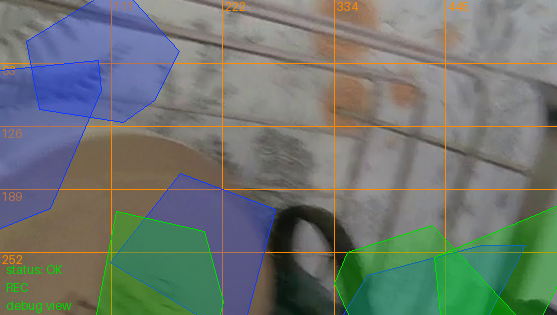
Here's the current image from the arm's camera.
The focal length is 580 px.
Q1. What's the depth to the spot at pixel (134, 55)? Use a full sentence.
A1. Along the camera's viewing axis, the spot at pixel (134, 55) is 234mm out.

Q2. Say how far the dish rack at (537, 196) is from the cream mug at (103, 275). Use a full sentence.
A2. The dish rack at (537, 196) and the cream mug at (103, 275) are 156mm apart.

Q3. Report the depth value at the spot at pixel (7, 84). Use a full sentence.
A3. As far as I can tell, the spot at pixel (7, 84) is 212mm from the camera.

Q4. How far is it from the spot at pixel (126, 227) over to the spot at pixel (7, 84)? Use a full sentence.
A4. A string stretched from the spot at pixel (126, 227) to the spot at pixel (7, 84) would measure 109mm.

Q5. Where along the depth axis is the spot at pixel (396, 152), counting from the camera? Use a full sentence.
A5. The distance from the camera to the spot at pixel (396, 152) is 322mm.

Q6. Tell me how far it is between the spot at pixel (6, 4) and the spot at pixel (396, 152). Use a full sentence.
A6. The spot at pixel (396, 152) lies at a distance from the spot at pixel (6, 4) of about 210mm.

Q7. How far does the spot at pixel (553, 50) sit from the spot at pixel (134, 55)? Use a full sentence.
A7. The 3D distance between the spot at pixel (134, 55) and the spot at pixel (553, 50) comes to 263mm.

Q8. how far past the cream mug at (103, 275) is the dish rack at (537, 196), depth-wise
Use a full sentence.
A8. The distance from the camera to the dish rack at (537, 196) exceeds that to the cream mug at (103, 275) by 75mm.

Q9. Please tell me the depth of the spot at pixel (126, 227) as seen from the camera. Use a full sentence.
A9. The estimated depth of the spot at pixel (126, 227) from the camera is 138mm.

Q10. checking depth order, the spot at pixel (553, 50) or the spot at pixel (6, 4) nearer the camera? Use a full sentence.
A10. The spot at pixel (553, 50) and the spot at pixel (6, 4) differ in depth, and the closer of them is the spot at pixel (6, 4).

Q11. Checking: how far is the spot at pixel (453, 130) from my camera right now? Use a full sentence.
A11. The scene depth at the spot at pixel (453, 130) is 338mm.

